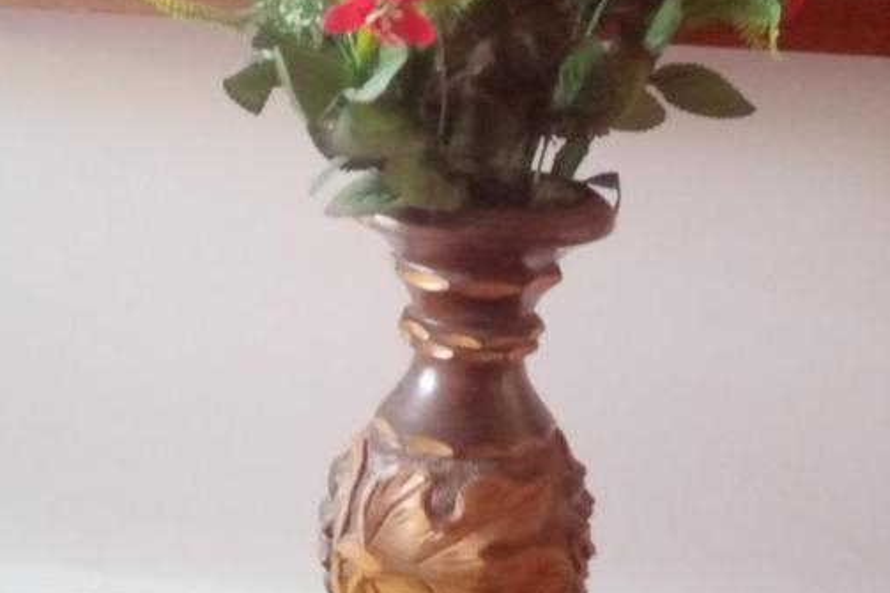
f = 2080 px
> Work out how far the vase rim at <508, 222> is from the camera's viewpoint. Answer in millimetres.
Its depth is about 943 mm.
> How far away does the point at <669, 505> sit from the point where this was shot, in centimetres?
That's 128.6 cm.
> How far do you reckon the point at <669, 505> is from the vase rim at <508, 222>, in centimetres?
Looks like 40.6 cm.
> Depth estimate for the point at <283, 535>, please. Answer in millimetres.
It's roughly 1317 mm from the lens.
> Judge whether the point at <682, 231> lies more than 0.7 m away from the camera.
Yes.
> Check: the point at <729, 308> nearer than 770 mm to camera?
No.
